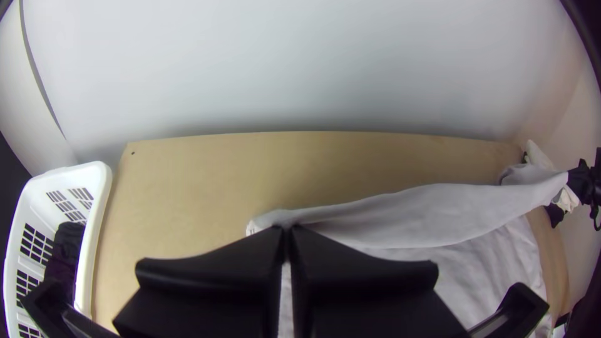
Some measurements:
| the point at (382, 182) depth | 28.9 centimeters |
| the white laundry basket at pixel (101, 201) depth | 21.3 centimeters |
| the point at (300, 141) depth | 32.5 centimeters |
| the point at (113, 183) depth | 25.1 centimeters |
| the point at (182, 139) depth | 31.2 centimeters |
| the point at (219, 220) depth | 23.7 centimeters |
